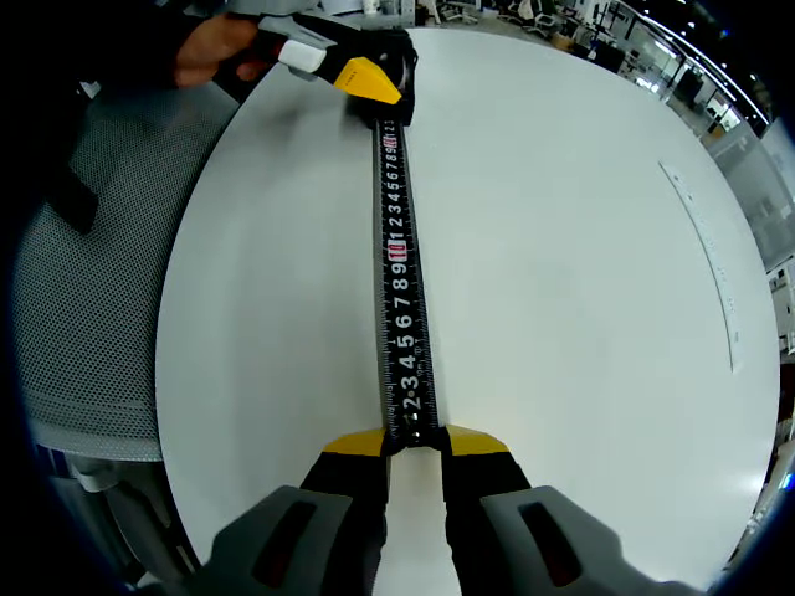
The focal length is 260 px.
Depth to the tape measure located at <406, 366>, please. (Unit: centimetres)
approx. 12.1 centimetres

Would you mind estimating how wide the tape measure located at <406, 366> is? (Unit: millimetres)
approx. 21 millimetres

